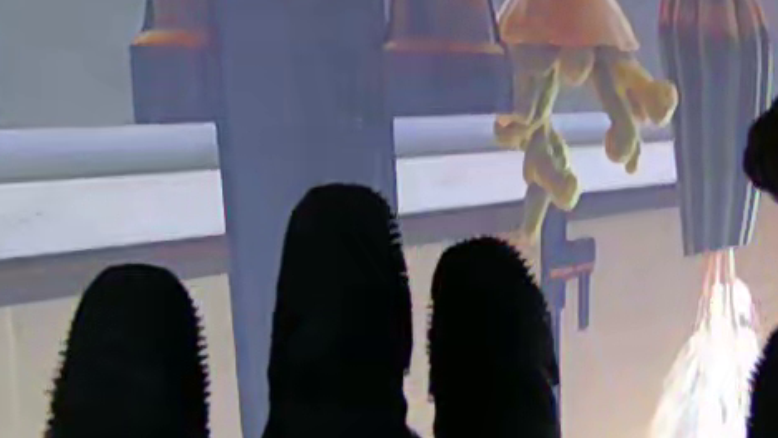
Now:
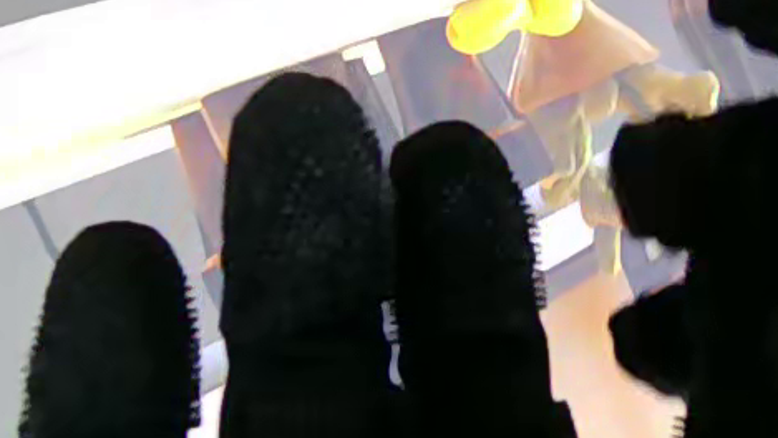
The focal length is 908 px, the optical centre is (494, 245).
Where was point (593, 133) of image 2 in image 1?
[559, 93]
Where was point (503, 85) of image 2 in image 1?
[496, 6]
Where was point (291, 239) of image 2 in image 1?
moved
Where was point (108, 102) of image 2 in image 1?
out of view
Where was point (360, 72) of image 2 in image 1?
out of view
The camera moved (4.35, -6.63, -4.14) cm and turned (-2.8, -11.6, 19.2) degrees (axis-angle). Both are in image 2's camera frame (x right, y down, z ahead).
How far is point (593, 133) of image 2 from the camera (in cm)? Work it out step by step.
Same point in image 1: (559, 93)
Lens distortion: small
Without the rotation = (559, 93) rotated by (2.8, 11.6, -19.2) degrees = (683, -2)
Parallax in y = -2 - 133 = -135 px
Pixels from centre = -2 - 245 = -247 px
Depth = (focal length × move down - pixels from centre × move ahead) / parallax = (908 × (-6.63) - (-247) × (-4.14)) / (-135) = (-6020.04 - 1022.58) / (-135) = -7042.62 / (-135) = 52.2 cm
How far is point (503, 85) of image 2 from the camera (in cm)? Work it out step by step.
Same point in image 1: (496, 6)
Lens distortion: small
Without the rotation = (496, 6) rotated by (2.8, 11.6, -19.2) degrees = (591, -63)
Parallax in y = -63 - 85 = -148 px
Pixels from centre = -63 - 245 = -308 px
Depth = (focal length × move down - pixels from centre × move ahead) / parallax = (908 × (-6.63) - (-308) × (-4.14)) / (-148) = (-6020.04 - 1275.12) / (-148) = -7295.16 / (-148) = 49.3 cm
